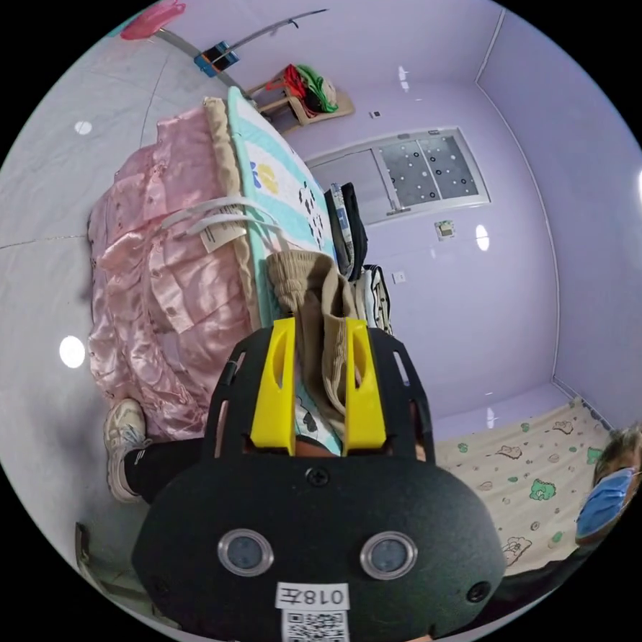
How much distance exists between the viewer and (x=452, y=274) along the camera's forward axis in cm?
179.3

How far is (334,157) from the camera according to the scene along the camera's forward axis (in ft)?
5.932

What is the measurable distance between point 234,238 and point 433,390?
2538 millimetres

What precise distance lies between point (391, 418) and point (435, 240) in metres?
2.215

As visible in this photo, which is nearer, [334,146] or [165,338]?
[165,338]

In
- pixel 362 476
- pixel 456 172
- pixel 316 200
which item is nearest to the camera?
pixel 362 476

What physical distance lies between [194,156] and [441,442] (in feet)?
8.560

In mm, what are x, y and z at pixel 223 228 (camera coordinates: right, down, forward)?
(-129, -122, 235)

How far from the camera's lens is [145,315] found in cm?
31.4

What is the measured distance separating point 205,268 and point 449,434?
260.7 centimetres

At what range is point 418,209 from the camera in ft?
5.719

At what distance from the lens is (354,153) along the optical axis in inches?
69.24

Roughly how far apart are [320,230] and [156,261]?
46.6 centimetres

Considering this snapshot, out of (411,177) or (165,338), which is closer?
(165,338)

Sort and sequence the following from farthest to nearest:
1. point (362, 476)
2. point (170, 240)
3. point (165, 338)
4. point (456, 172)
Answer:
point (456, 172) → point (165, 338) → point (170, 240) → point (362, 476)

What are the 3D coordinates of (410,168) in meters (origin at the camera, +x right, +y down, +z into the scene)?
(0.944, -1.617, 1.655)

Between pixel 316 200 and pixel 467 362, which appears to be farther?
pixel 467 362

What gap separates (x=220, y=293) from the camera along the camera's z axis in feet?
0.901

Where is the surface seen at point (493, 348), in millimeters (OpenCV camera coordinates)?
(1997, 321, 1825)

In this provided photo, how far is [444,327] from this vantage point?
1.933 metres

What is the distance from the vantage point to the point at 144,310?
30.9cm

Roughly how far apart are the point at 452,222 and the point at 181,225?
2285mm

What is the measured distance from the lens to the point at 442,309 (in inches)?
74.64
